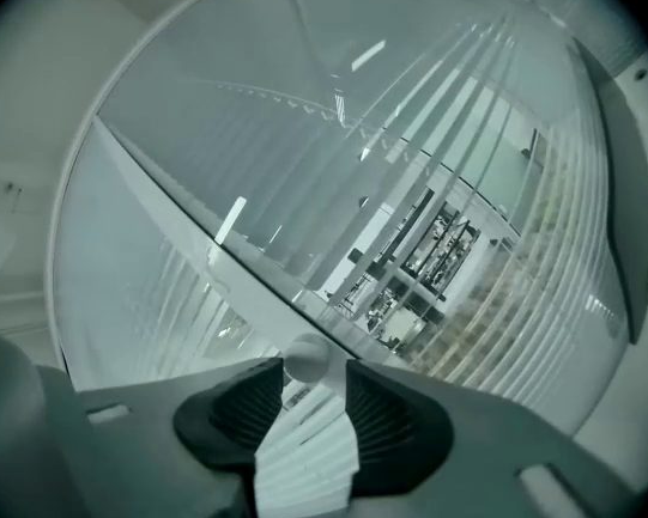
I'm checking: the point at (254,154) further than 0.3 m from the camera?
No.
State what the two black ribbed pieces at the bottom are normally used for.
They are gripper fingers, used for grasping and holding objects.
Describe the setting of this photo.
It looks like an indoor space with pale surroundings and bright lights.
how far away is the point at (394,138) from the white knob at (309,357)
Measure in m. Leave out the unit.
0.191
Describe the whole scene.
A gripper with two black ribbed fingers reaches in from the bottom, with a small pale rounded piece between the fingertips. Most of the view is filled by a large, glossy, rounded surface covered in streaky lines and bright glints. Parts of an indoor space, including bright strips and a cluttered area, show in or through it.
